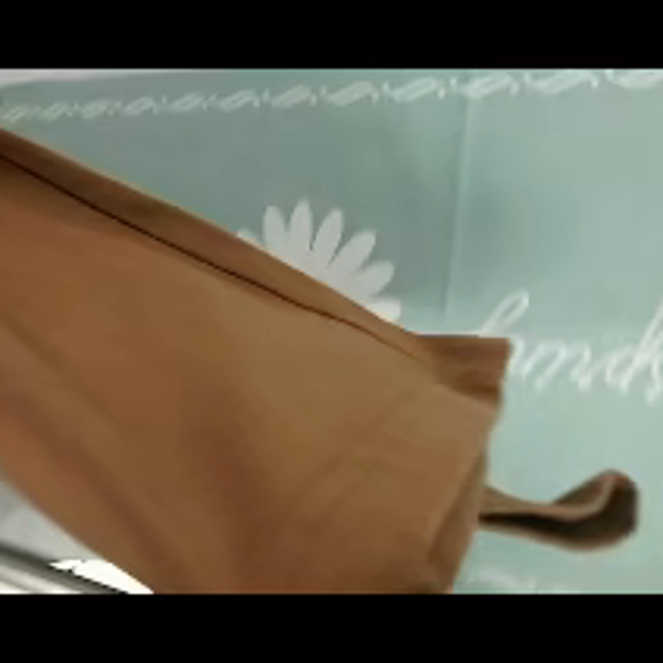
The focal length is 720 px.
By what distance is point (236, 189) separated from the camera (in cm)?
42.4

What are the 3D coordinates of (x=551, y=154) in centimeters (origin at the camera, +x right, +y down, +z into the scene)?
(10.4, -8.4, 35.4)

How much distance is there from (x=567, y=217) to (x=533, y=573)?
0.177 meters

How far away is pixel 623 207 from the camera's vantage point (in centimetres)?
34.2

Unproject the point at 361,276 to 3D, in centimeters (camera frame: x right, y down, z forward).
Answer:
(1.6, -3.0, 39.5)

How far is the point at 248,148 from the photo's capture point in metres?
0.420

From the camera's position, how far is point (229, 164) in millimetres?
426

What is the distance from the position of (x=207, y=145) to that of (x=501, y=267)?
0.189 metres

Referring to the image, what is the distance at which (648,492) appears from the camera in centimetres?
34.1

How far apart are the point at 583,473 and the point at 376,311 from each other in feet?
0.432

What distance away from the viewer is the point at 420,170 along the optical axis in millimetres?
380

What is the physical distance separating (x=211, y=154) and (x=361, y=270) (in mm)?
119

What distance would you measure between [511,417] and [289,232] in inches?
6.23

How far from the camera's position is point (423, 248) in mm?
380

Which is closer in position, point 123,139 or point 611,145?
point 611,145

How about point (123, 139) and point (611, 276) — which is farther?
point (123, 139)

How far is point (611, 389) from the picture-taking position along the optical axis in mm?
346

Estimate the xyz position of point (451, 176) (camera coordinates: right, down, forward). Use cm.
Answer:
(6.1, -7.8, 37.3)

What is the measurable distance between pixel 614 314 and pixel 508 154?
9.2cm

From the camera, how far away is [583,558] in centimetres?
35.5

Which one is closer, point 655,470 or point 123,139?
point 655,470
